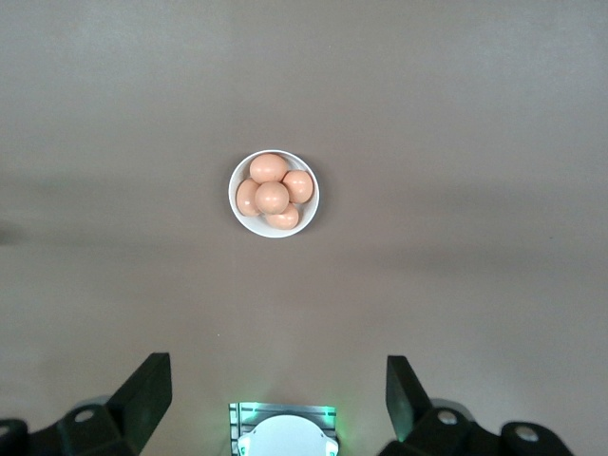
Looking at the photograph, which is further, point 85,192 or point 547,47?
point 85,192

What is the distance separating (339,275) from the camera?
0.57 m

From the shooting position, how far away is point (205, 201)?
1.768 feet

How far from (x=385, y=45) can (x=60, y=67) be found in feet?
1.39

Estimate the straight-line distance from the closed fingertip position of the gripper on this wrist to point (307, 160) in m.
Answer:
0.38

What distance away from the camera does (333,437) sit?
0.70 meters

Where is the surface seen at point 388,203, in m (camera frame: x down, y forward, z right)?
(-0.037, 0.532, 0.118)

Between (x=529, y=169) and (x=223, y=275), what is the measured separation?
0.47 m

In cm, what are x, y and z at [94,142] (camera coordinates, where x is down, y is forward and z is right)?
(-12.2, 51.3, -29.8)

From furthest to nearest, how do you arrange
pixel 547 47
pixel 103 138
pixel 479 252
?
1. pixel 479 252
2. pixel 103 138
3. pixel 547 47

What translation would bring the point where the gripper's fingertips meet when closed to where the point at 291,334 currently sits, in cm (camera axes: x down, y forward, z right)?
(11.7, 45.1, -1.5)

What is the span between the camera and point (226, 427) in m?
0.69

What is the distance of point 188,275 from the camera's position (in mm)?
582

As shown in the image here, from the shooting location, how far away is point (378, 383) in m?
0.65

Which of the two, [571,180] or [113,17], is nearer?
[113,17]

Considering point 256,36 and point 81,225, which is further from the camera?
point 81,225

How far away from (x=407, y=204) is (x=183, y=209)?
1.074 ft

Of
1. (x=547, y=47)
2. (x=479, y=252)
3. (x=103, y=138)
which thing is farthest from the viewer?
(x=479, y=252)

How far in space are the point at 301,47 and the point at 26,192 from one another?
17.83 inches

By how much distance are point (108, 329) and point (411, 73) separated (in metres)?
0.62

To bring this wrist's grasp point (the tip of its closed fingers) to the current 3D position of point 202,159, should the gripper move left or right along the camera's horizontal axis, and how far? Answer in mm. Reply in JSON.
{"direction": "left", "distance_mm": 135}

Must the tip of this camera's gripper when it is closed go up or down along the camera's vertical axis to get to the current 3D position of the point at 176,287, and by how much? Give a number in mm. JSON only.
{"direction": "down", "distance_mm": 33}

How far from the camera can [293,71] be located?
0.47m

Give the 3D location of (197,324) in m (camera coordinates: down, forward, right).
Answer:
(0.159, 0.613, -0.183)

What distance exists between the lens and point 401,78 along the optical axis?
0.47 metres

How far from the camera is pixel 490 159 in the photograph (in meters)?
0.51

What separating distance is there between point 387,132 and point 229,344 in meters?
0.43
